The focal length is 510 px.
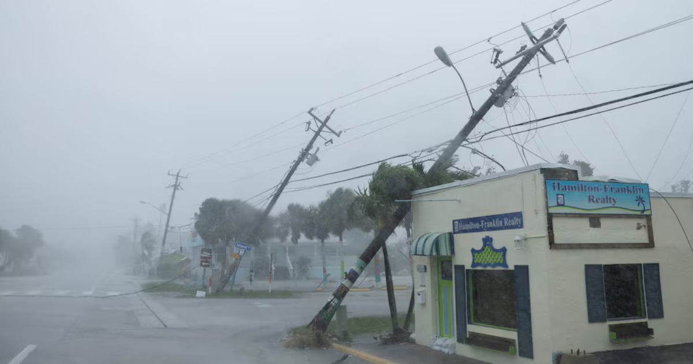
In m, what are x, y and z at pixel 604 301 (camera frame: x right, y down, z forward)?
(4.82, 2.24, 9.45)

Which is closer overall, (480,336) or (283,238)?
(480,336)

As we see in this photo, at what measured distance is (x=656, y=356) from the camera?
938 centimetres

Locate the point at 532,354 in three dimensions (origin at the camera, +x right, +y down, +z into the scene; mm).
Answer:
(3403, 3150, 9242)

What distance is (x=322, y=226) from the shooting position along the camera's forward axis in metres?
34.9

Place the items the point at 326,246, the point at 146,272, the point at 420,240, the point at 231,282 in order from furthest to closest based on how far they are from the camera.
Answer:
the point at 146,272, the point at 326,246, the point at 231,282, the point at 420,240

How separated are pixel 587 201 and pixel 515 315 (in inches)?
102

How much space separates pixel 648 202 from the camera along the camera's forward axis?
10242 mm

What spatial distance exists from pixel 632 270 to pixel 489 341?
318 cm

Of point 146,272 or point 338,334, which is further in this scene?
point 146,272

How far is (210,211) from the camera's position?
36188 mm

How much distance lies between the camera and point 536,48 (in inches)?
514

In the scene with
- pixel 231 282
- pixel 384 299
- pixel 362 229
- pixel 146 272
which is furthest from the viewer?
pixel 146 272

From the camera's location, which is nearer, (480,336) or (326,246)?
(480,336)

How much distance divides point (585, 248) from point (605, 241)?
570 mm

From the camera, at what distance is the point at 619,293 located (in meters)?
9.90

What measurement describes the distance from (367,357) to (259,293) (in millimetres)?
22190

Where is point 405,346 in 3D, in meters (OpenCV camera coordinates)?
(1.46, 4.10, 12.56)

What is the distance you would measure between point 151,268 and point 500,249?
5455cm

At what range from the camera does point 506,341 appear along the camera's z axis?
980cm

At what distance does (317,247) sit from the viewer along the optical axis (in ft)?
155

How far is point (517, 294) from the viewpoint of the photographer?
381 inches

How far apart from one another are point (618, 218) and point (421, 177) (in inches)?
206
